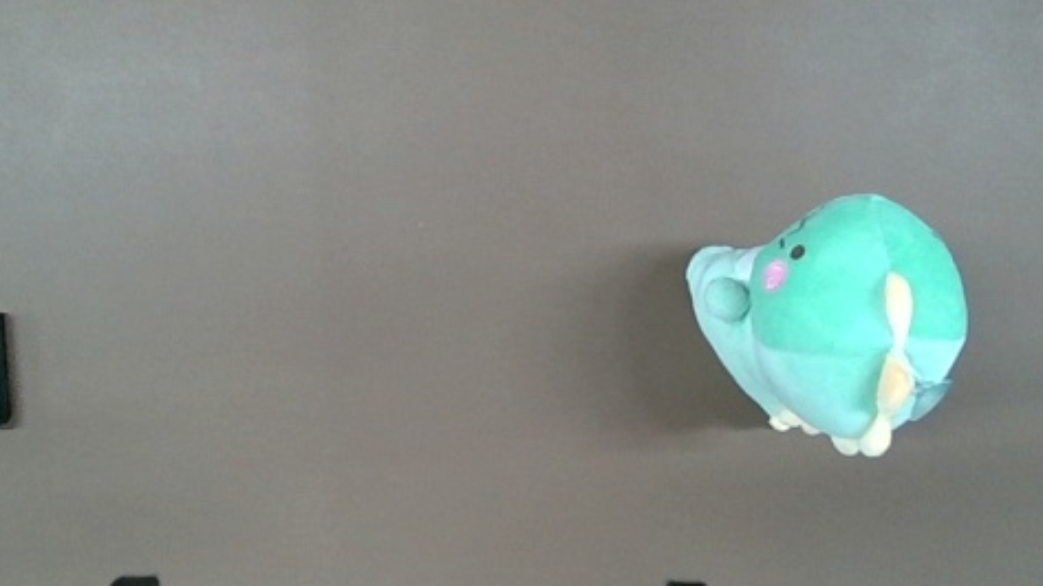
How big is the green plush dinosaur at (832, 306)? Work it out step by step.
Physical size ≈ 12.3 cm
Edges: (800, 221), (886, 450)
Apparent size = √((886 − 800)² + (450 − 221)²) = 245 px
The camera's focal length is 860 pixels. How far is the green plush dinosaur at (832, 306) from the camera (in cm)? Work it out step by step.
Distance from the camera = focal length × physical size / apparent size = 860 × 12.3 / 245 = 43.2 cm
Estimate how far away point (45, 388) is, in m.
0.616
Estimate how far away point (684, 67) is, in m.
0.570
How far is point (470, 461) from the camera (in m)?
0.609
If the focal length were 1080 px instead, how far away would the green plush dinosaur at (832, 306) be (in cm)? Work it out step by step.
Distance from the camera = focal length × physical size / apparent size = 1080 × 12.3 / 245 = 54.2 cm
